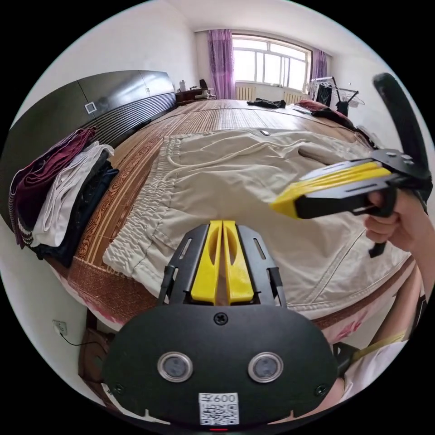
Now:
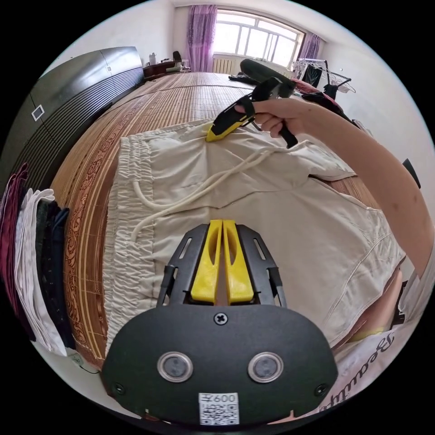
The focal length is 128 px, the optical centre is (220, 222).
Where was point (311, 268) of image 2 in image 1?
[285, 182]
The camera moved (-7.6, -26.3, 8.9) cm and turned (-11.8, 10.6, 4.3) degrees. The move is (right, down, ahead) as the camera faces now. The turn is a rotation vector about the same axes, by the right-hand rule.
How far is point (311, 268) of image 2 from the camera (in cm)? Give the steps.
In image 1: (285, 182)
Lens distortion: too large to triangulate
Depth ≈ 20.2 cm
